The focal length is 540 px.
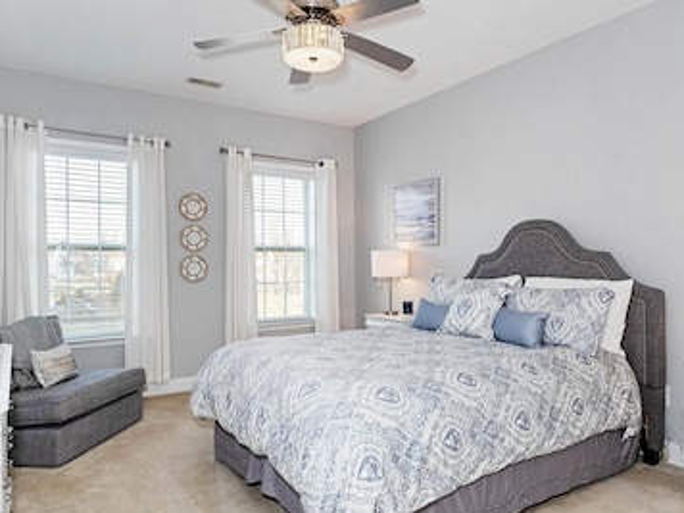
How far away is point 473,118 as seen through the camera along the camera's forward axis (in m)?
4.82

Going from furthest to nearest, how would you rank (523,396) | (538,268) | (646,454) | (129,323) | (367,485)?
(129,323)
(538,268)
(646,454)
(523,396)
(367,485)

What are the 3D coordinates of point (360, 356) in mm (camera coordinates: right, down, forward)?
(109, 558, 2998)

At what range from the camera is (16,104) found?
4.70 metres

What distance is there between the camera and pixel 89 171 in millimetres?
5060

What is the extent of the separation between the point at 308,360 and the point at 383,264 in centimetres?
260

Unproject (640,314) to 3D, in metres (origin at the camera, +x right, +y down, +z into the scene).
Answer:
(1.94, 0.37, 3.40)

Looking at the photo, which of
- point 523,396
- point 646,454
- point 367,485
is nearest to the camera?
point 367,485

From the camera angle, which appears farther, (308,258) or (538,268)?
(308,258)

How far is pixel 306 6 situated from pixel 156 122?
10.3 feet

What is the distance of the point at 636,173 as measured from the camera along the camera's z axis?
353 cm

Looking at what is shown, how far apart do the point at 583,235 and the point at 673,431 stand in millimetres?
1417

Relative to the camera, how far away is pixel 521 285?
4.00m

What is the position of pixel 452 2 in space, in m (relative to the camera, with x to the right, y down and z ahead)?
(0.71, -1.61, 3.39)

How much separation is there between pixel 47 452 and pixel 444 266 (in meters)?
3.52

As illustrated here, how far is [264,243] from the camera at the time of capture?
5.93m

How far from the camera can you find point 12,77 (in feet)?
15.4

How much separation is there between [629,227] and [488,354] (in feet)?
4.96

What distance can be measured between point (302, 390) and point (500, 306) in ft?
5.83

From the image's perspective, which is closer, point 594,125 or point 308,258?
point 594,125

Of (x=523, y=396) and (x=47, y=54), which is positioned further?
(x=47, y=54)

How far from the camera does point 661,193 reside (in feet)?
11.1

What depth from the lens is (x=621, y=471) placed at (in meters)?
3.16
